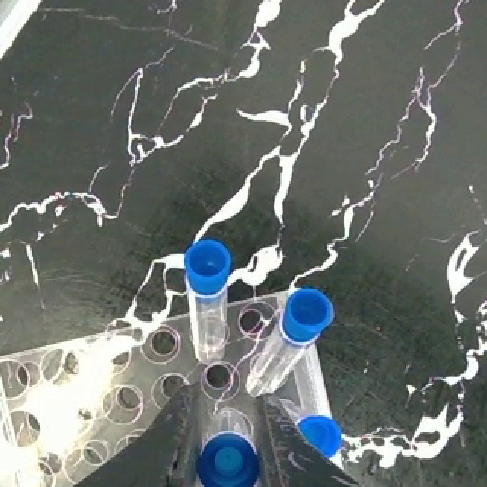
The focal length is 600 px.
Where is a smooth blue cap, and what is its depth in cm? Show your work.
Location: (207, 267)
Endpoints: (208, 239), (208, 297)
Apparent span = 297 - 239 = 58 px
Actual span ~ 1.7 cm
Distance from the camera = focal length * actual span / apparent span = 600 * 1.7 / 58 = 17.6 cm
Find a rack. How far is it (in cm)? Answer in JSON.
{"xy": [41, 419], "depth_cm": 24.8}
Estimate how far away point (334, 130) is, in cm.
25.9
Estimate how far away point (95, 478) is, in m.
0.090
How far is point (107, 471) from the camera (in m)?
0.093
